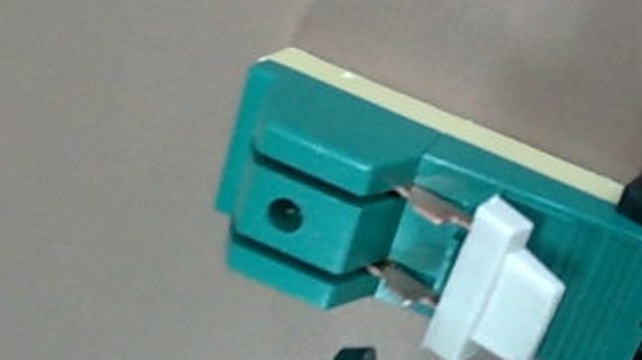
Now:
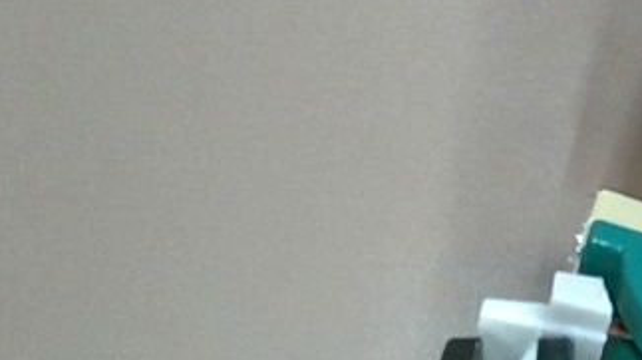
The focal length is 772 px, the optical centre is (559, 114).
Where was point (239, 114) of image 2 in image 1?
out of view
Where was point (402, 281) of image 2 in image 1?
[122, 129]
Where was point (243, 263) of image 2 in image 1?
out of view
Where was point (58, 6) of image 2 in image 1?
out of view
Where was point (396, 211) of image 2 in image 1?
[120, 60]
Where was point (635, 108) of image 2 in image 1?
out of view
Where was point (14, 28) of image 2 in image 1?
out of view
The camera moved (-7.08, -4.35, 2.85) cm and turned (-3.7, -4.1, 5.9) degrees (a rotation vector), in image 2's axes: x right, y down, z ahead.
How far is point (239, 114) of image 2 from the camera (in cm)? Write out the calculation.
Same point in image 1: out of view, so can't triangulate
Depth by eye ≈ 20.1 cm
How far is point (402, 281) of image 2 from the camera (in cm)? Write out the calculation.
Same point in image 1: (122, 129)
Lens distortion: small
With the camera's turn undone = (122, 129) rotated by (3.7, 4.1, -5.9) degrees = (194, 120)
Parallax in x = 194 − 402 = -208 px
Pixels from centre = 194 − 559 = -365 px
Depth = (focal length × move right − pixels from centre × move ahead) / parallax = (772 × (-7.08) − (-365) × 2.85) / (-208) = (-5465.76 − (-1040.25)) / (-208) = -4425.51 / (-208) = 21.3 cm
